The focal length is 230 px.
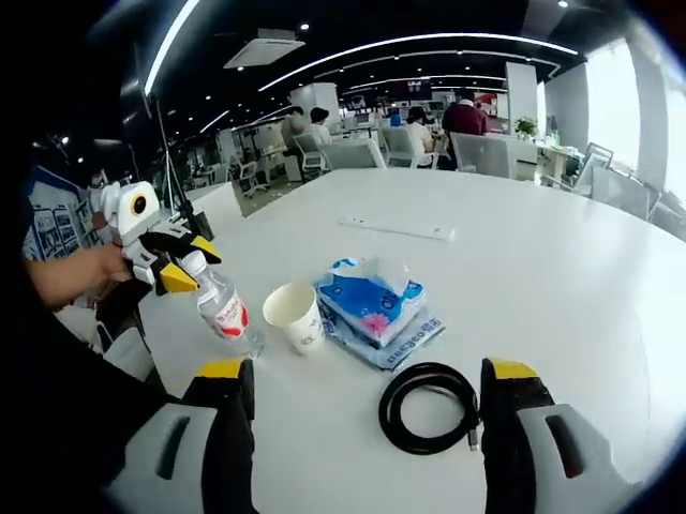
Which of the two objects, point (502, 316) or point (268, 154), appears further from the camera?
point (268, 154)

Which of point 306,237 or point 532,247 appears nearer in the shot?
point 532,247

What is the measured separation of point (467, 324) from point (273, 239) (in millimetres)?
546

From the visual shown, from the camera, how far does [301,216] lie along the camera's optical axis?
2.385 ft

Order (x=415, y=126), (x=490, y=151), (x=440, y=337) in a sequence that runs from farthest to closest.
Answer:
1. (x=415, y=126)
2. (x=490, y=151)
3. (x=440, y=337)

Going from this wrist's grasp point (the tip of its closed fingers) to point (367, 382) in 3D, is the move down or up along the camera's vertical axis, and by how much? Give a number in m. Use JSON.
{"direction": "down", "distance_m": 0.099}

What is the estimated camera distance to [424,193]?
74.6cm

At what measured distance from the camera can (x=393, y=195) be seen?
2.499 ft

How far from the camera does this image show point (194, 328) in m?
0.363

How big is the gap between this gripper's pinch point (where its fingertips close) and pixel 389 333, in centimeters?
16.0

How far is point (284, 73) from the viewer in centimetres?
365.2

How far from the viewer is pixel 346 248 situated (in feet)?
1.705

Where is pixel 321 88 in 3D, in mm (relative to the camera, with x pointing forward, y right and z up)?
(3754, -846, 3685)

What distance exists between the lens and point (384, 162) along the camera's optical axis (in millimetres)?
1122

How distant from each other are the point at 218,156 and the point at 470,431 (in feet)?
19.531

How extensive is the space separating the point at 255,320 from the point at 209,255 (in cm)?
18.4

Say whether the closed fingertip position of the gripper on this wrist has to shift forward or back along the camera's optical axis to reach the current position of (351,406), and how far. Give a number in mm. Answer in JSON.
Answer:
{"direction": "forward", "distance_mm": 105}

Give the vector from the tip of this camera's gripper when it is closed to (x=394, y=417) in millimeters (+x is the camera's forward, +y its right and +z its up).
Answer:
(77, 26, -117)

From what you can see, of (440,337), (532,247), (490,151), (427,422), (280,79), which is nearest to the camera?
(427,422)

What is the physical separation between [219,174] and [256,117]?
251.4 centimetres

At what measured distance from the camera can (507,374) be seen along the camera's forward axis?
0.230 feet

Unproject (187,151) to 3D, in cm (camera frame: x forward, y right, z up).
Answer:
(368.3, -408.0, 257.1)

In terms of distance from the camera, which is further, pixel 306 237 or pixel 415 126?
pixel 415 126

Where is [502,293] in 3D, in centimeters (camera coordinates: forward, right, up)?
(33.3, 24.3, -5.7)

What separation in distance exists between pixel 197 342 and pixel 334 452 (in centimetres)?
32.8

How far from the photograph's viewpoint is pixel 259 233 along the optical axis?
671 millimetres

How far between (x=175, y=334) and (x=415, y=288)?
0.497 meters
